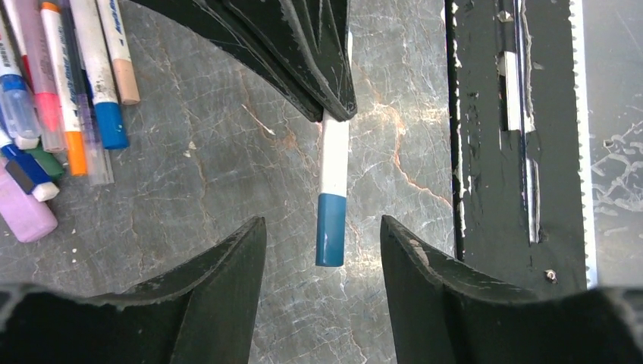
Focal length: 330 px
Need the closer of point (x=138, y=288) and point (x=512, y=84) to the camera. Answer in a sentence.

Point (x=138, y=288) sits closer.

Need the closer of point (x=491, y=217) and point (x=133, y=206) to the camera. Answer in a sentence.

Point (x=133, y=206) sits closer.

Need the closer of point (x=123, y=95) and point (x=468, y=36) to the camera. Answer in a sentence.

Point (x=123, y=95) sits closer.

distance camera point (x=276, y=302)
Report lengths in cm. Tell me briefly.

About 25.1cm from the camera.

